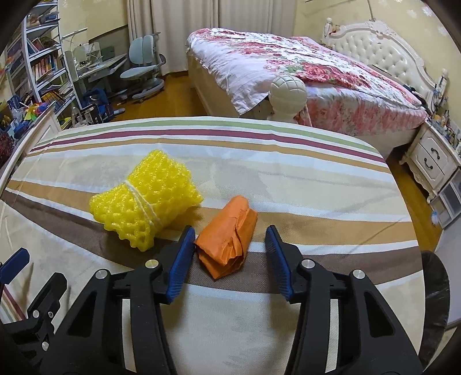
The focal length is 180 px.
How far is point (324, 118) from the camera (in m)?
0.468
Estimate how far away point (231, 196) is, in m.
0.144
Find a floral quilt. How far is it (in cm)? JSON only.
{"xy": [288, 63], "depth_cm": 44.5}
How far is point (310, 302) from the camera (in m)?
0.051
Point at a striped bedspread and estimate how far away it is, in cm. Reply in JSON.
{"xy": [302, 185], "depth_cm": 15.3}
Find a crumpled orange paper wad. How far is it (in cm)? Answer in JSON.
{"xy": [228, 236], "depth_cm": 10.6}
